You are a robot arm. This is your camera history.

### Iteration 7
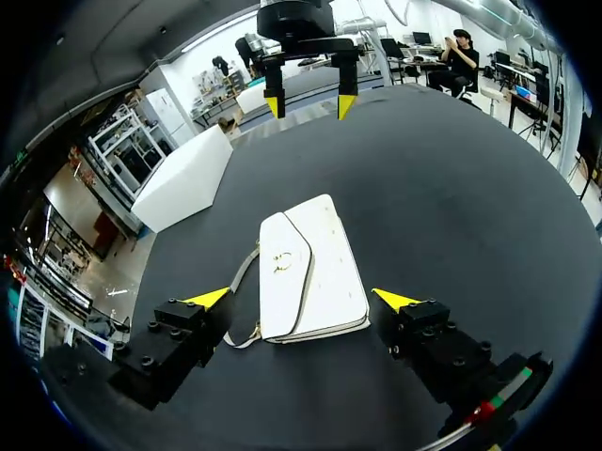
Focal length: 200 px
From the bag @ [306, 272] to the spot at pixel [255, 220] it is 232 mm.
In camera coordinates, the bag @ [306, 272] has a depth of 245 mm.
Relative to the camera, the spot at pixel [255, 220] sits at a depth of 439 mm.

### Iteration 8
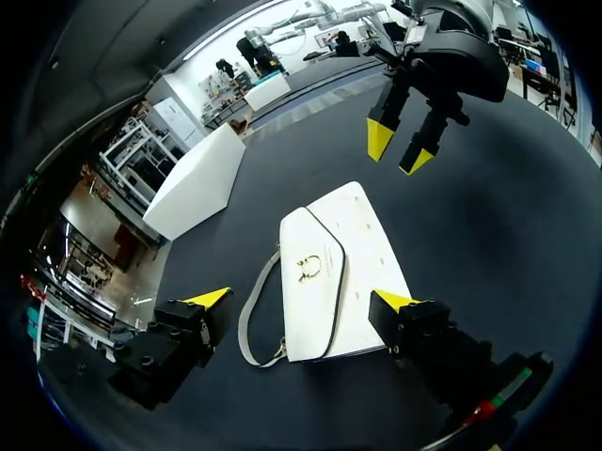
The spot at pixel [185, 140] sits 3763 mm from the camera.
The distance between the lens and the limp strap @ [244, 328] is 272 mm.
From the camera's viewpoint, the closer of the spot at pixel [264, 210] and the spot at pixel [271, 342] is the spot at pixel [271, 342].
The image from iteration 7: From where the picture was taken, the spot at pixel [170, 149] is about 3513 mm away.
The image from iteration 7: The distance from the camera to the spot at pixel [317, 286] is 229 mm.
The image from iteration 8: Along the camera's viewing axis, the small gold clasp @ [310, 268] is 220 mm out.
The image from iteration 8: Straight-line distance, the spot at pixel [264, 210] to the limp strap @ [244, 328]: 251 mm.
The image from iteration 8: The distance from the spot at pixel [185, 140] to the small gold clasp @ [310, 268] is 4859 mm.
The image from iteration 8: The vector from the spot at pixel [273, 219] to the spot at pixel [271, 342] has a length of 234 mm.
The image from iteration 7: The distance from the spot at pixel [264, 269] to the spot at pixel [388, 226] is 209 mm.
